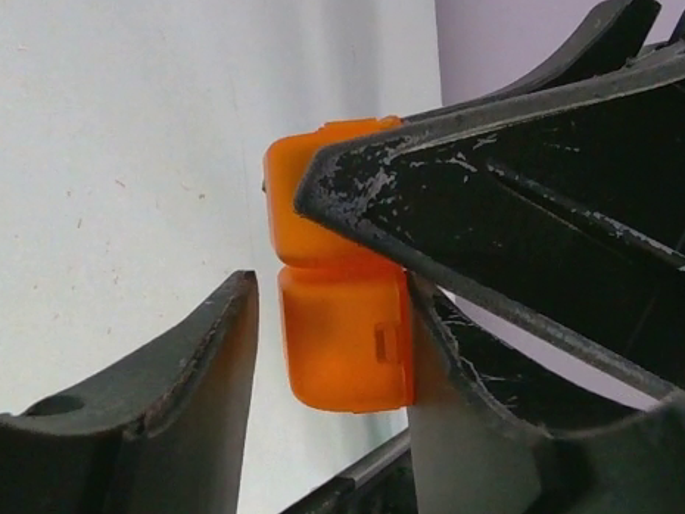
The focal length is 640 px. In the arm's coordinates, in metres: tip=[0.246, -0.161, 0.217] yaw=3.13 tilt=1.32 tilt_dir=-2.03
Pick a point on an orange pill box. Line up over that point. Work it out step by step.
Orange pill box: pixel (341, 284)
Going straight down, the gripper lands at: (327, 286)
Gap right in the picture ~ -0.016 m (measured in the arm's xy plane; from this camera angle, the point appears right of the landing spot)
Gap up in the picture ~ -0.001 m
Picture right, in the arm's axes = (cos(yaw), sin(yaw)) = (cos(3.13), sin(3.13)) = (-1.000, 0.012)
Picture up, in the arm's axes = (-sin(yaw), cos(yaw)) = (-0.012, -1.000)
Move = gap right * picture right + gap up * picture up = -0.016 * (-1.000, 0.012) + (-0.001) * (-0.012, -1.000) = (0.016, 0.001) m
New position = tip + move = (0.246, -0.161) + (0.016, 0.001) = (0.262, -0.160) m
Length of the move = sqrt(0.016**2 + 0.001**2) = 0.016 m
Already lined up (within 0.02 m)? 0.016 < 0.02, so yes
